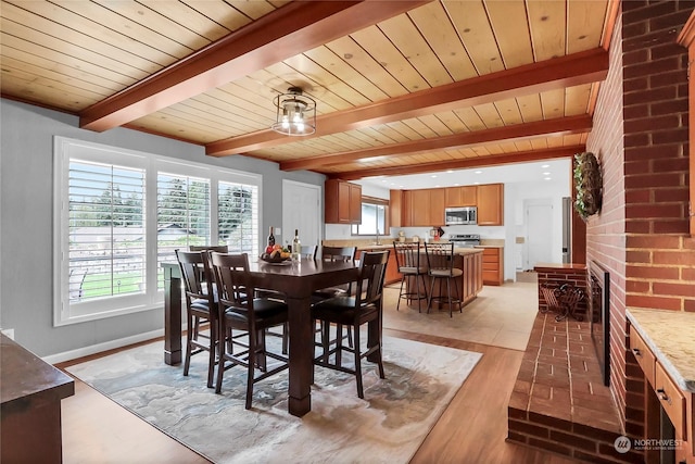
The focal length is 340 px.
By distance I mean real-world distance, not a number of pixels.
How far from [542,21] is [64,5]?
235 centimetres

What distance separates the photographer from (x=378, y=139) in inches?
157

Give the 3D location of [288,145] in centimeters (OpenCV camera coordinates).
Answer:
(-73, -107, 421)

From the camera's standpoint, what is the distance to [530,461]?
175cm

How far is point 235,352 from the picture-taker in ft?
10.3

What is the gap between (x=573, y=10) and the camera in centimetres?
166

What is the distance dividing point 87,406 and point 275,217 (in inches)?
126

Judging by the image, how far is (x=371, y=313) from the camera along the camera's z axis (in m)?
2.54

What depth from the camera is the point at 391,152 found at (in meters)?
4.28

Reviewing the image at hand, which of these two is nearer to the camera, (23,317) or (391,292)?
(23,317)

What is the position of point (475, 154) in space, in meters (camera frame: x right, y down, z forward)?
(1.74, -1.05, 4.66)

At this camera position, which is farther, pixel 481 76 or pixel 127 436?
pixel 481 76

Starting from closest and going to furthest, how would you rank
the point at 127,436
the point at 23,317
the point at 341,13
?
the point at 341,13
the point at 127,436
the point at 23,317

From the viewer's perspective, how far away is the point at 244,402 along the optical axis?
2.31 meters

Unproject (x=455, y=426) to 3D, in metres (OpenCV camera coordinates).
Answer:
(0.65, 1.17, 2.05)

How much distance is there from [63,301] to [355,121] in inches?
119

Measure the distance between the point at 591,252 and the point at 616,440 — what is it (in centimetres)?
202

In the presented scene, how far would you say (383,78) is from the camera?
2404mm

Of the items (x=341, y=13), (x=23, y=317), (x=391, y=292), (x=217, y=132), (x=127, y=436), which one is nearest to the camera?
(x=341, y=13)

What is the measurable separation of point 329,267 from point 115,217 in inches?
90.7

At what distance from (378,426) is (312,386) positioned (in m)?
0.69

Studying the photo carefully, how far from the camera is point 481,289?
21.2 ft

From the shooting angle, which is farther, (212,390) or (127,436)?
(212,390)
